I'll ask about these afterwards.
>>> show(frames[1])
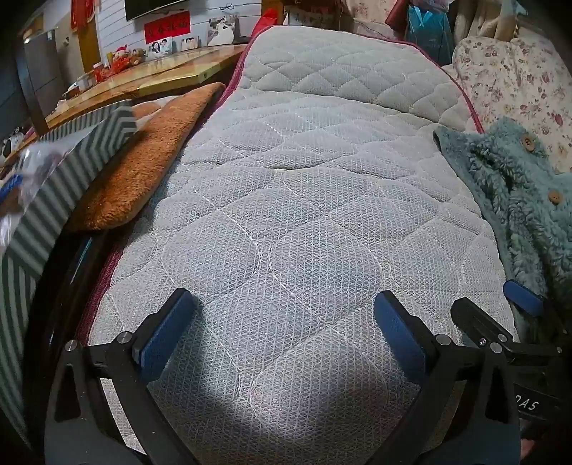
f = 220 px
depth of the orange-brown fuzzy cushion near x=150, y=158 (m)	0.153
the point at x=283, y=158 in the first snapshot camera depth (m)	0.179
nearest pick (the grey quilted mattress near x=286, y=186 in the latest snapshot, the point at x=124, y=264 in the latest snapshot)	point at x=124, y=264 in the latest snapshot
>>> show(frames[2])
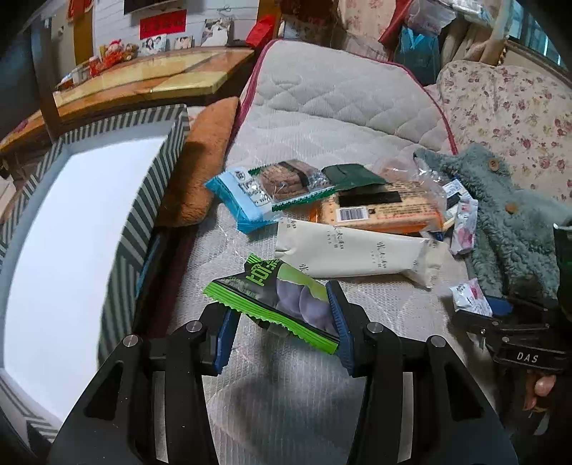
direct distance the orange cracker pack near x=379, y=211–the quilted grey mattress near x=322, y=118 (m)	0.305
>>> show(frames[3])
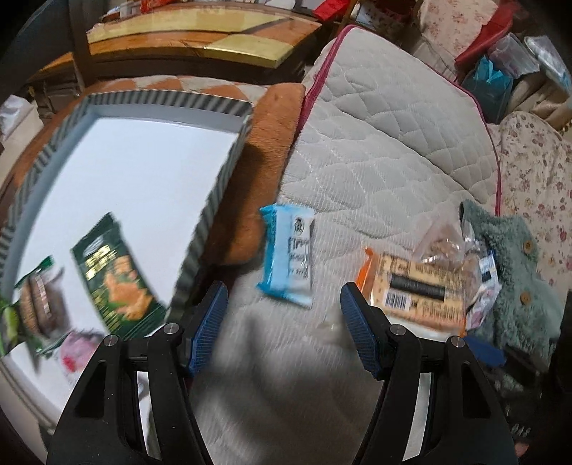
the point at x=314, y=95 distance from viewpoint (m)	0.323
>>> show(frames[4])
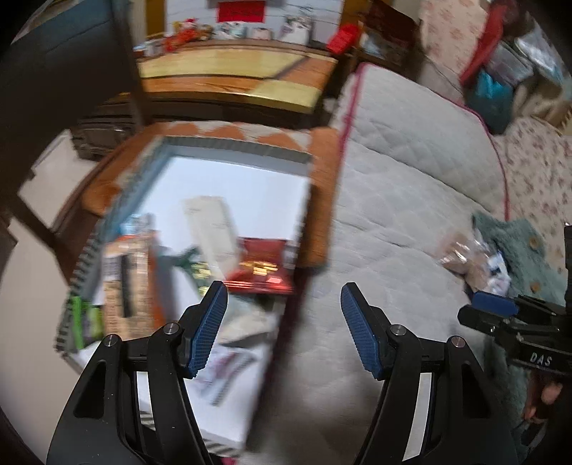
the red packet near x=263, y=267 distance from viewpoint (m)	0.174
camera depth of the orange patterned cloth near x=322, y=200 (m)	0.285
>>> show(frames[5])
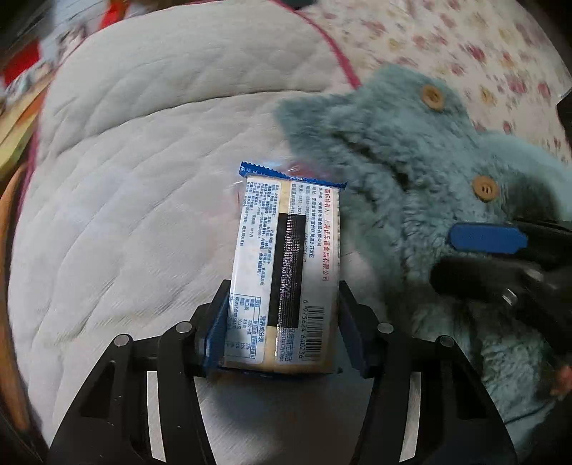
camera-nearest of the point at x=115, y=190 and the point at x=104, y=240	point at x=104, y=240
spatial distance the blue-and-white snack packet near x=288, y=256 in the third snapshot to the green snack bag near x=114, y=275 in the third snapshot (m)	0.130
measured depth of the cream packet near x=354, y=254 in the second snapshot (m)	0.160
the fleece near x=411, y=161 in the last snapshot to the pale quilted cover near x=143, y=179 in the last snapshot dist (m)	0.215
